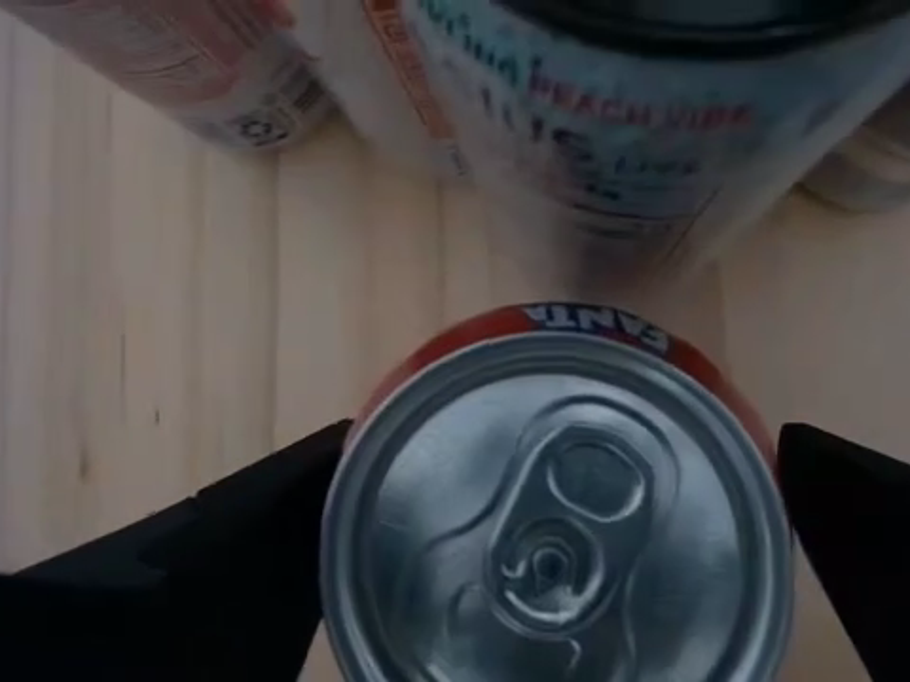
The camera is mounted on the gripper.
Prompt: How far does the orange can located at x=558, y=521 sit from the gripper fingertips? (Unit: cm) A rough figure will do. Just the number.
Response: 3

